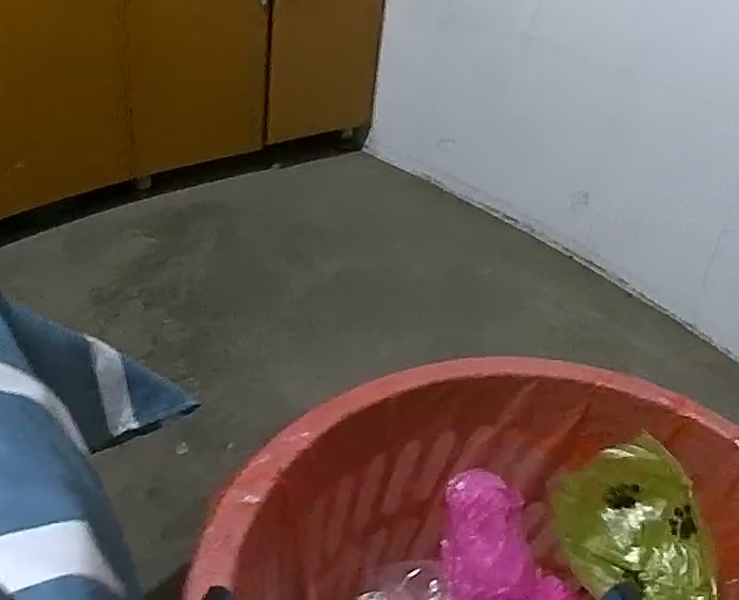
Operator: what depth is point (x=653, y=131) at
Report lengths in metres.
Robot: ~1.27 m
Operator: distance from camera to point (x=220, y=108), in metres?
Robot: ~1.66 m
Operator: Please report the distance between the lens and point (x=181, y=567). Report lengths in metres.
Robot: ~0.74 m
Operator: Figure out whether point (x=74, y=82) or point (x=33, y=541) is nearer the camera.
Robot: point (x=33, y=541)
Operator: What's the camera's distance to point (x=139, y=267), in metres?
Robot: ~1.36 m
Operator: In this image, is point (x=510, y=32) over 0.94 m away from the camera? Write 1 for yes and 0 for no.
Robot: 1
